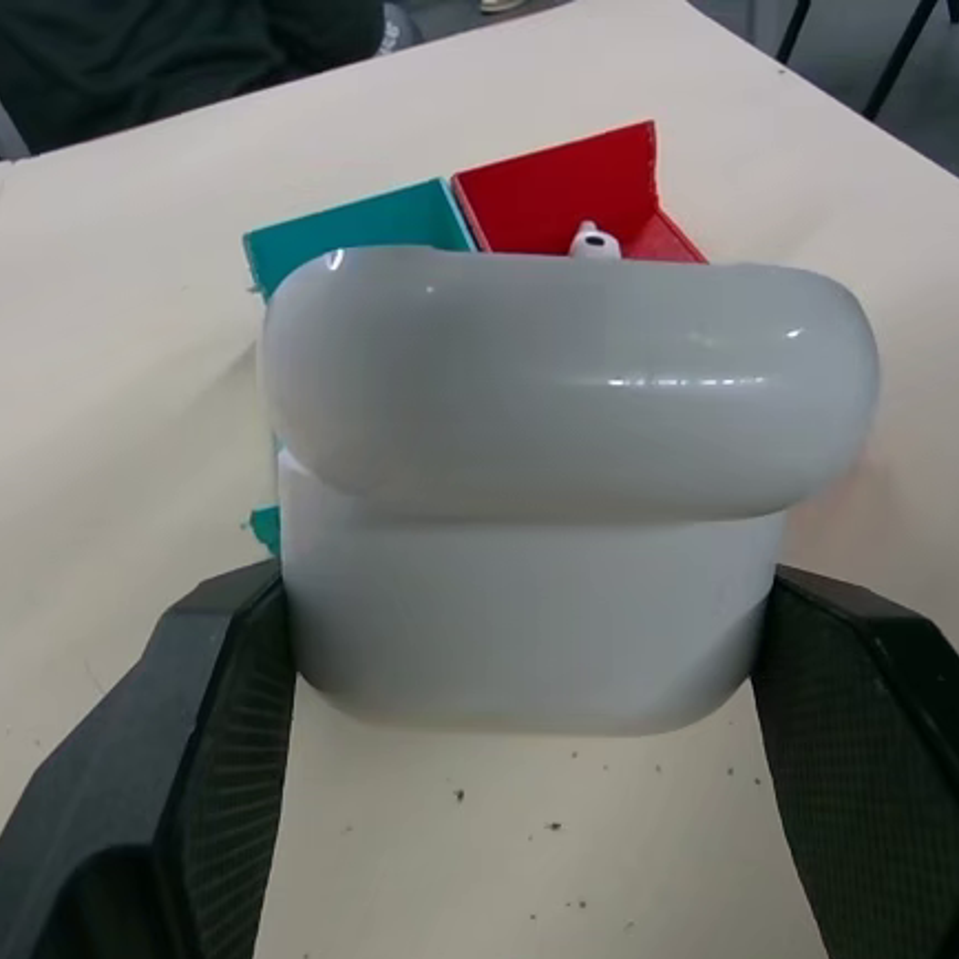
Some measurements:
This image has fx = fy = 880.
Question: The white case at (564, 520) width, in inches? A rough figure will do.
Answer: 2 in or so.

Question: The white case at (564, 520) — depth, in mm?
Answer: Approximately 81 mm.

